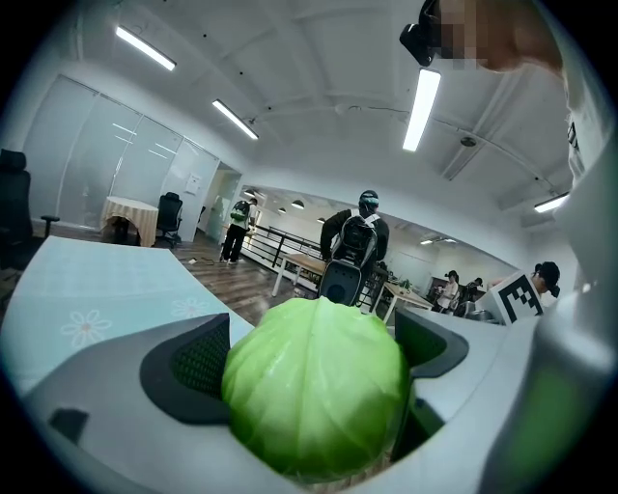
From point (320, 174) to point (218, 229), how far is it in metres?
3.272

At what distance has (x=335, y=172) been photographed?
312.5 centimetres

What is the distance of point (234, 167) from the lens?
349.1 cm

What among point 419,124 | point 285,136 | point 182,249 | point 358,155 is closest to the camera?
point 419,124

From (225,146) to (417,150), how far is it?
442.0 cm

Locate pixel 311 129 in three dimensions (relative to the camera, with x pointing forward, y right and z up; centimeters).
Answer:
(294.6, 1.7, 272.9)

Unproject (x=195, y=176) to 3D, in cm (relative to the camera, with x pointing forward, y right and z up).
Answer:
(267.4, -265.4, 158.1)

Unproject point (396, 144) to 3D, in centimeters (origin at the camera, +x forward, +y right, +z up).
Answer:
(242.9, 178.0, 208.9)

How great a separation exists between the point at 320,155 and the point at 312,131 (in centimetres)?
62.6

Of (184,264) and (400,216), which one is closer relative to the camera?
(184,264)

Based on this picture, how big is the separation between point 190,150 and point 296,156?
2554mm

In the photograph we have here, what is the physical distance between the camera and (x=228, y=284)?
2.073 metres

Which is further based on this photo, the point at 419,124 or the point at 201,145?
the point at 201,145

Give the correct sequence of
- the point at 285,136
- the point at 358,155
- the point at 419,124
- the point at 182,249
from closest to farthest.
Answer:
1. the point at 419,124
2. the point at 182,249
3. the point at 358,155
4. the point at 285,136

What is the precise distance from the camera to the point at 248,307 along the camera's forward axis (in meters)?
1.727

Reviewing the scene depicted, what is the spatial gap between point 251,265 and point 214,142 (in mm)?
3148

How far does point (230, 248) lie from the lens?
116.99 inches

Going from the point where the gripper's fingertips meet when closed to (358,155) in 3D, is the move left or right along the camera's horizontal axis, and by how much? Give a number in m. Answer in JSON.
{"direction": "right", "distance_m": 1.084}

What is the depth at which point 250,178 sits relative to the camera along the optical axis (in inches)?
156.36

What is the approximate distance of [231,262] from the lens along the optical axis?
2.962 m

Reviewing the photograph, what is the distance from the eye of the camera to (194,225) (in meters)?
3.042

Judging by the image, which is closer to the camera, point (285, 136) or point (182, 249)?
point (182, 249)

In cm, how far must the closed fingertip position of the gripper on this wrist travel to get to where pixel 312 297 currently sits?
288.4

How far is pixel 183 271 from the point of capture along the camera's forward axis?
641mm

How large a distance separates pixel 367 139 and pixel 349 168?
77.0 centimetres

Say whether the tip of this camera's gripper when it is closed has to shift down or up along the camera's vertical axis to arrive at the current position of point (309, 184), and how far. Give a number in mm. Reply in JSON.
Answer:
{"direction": "up", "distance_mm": 1477}

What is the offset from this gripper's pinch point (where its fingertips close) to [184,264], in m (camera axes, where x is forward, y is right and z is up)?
(1.851, -2.079, -0.285)
